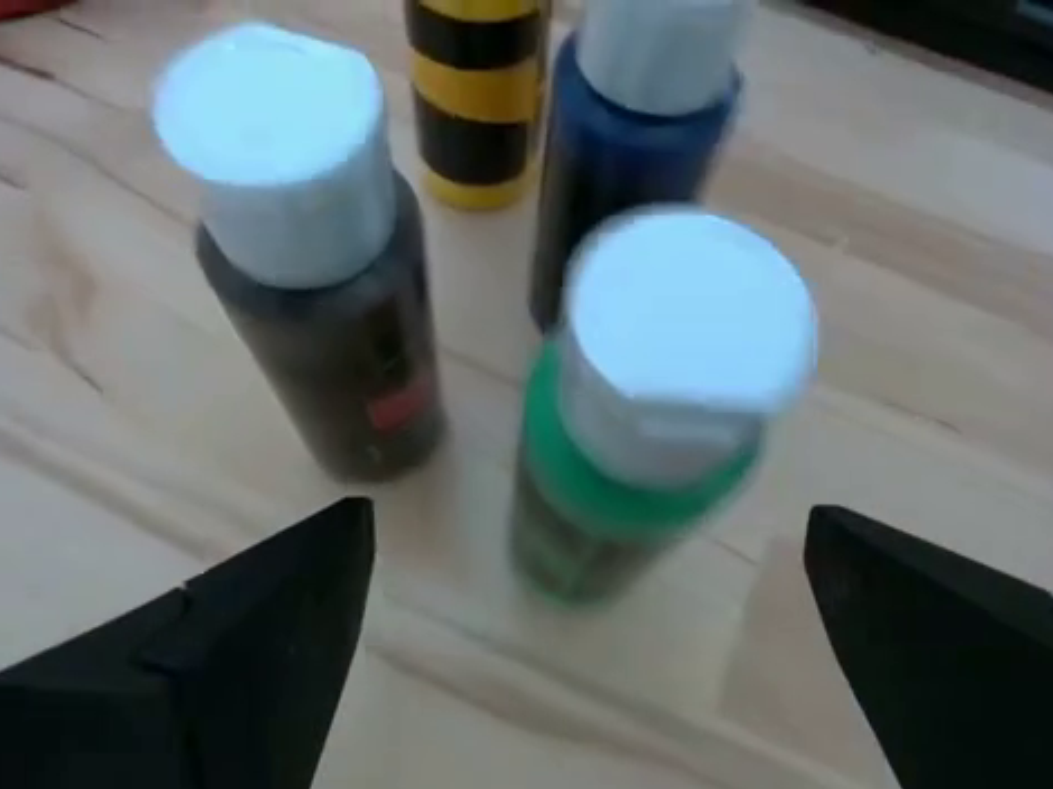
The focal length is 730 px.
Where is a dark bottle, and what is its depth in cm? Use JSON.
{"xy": [269, 113], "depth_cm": 8.7}
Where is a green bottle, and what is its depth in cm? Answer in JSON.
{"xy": [677, 357], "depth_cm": 7.2}
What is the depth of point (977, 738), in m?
0.072
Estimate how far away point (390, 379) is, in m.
0.126
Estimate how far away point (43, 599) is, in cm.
15.6
